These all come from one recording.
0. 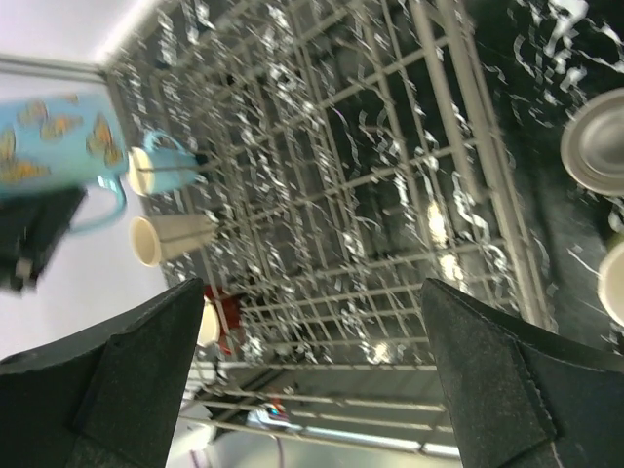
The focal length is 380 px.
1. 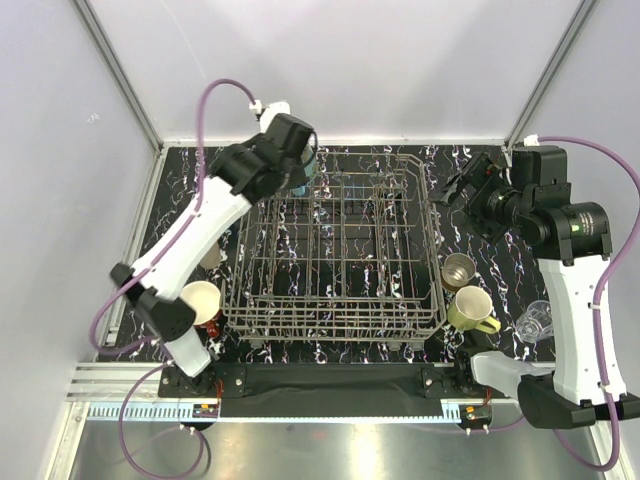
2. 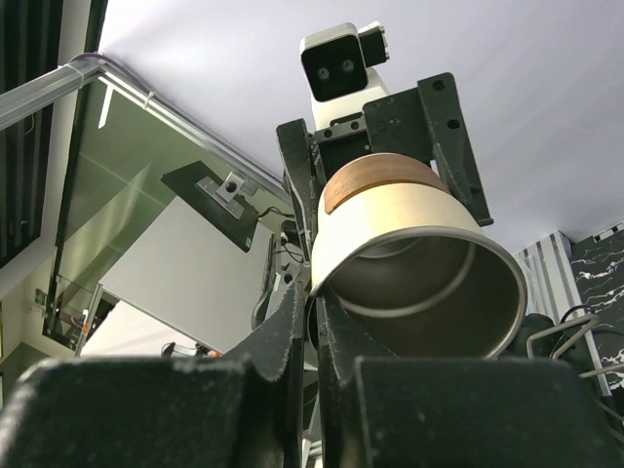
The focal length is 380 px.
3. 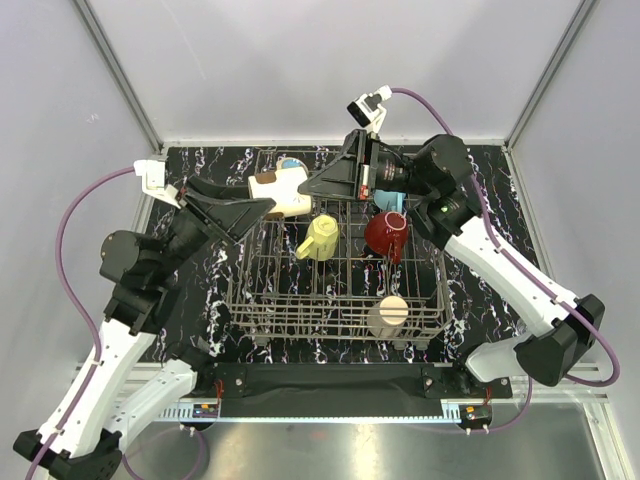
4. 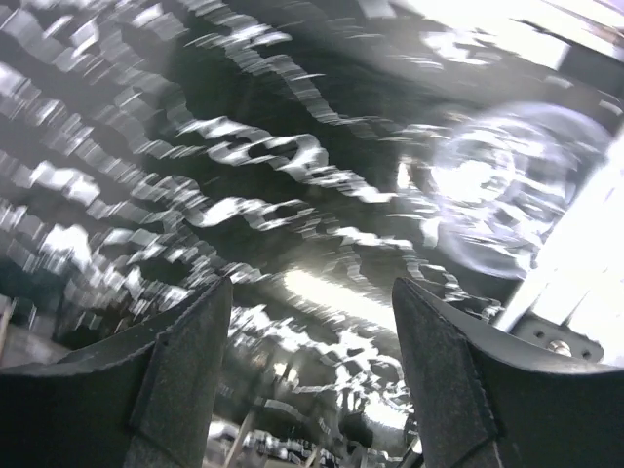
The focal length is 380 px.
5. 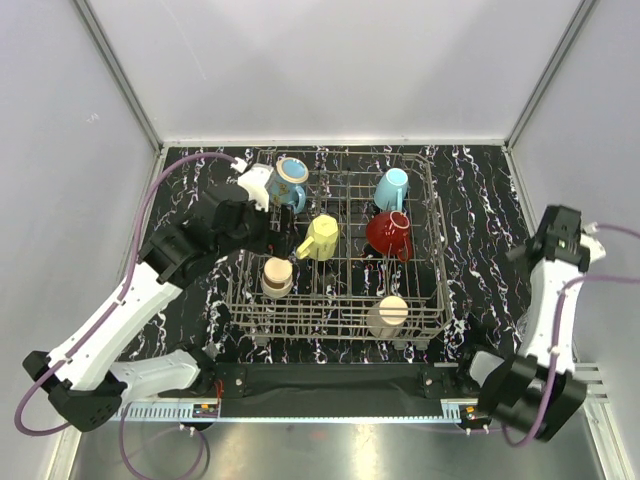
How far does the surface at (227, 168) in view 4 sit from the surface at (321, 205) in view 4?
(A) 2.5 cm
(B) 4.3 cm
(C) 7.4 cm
C
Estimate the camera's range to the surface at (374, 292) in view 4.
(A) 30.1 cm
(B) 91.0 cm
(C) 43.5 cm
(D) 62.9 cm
A
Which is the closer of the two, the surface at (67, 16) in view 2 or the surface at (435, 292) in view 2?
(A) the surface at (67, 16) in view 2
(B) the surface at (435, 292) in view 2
B
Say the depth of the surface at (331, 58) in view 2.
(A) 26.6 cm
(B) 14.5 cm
A
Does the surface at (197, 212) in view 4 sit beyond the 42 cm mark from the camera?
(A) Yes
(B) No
B
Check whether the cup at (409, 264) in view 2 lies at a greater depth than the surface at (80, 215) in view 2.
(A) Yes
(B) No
B
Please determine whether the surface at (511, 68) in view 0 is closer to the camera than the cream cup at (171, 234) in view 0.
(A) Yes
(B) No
A
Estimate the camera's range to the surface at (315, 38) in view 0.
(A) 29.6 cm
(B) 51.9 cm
B
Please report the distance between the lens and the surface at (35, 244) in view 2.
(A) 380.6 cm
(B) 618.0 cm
A
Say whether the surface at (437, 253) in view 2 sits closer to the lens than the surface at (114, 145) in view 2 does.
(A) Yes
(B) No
A
